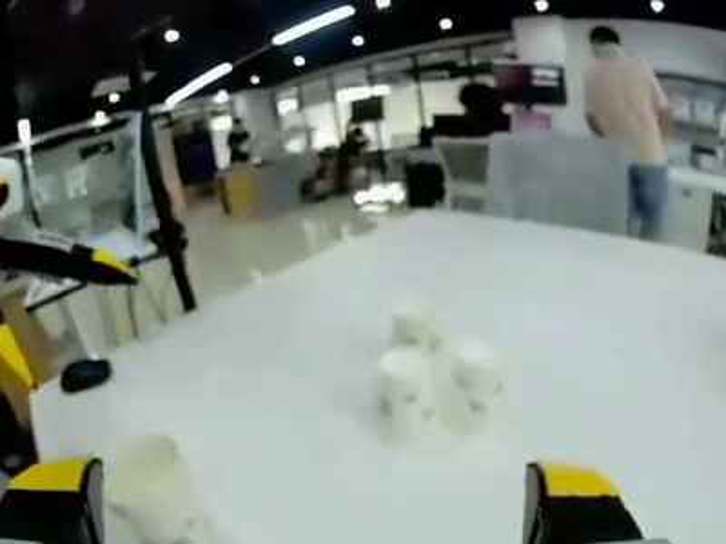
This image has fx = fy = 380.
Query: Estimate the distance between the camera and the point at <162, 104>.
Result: 183.1 inches
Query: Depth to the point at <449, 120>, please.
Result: 180.9 inches
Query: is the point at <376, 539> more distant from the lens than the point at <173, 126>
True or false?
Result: false
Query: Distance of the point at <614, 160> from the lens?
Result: 34.5 inches
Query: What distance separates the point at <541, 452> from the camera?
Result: 12.4 inches
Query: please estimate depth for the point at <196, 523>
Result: 8.7 inches
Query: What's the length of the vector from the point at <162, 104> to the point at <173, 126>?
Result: 15.2 inches
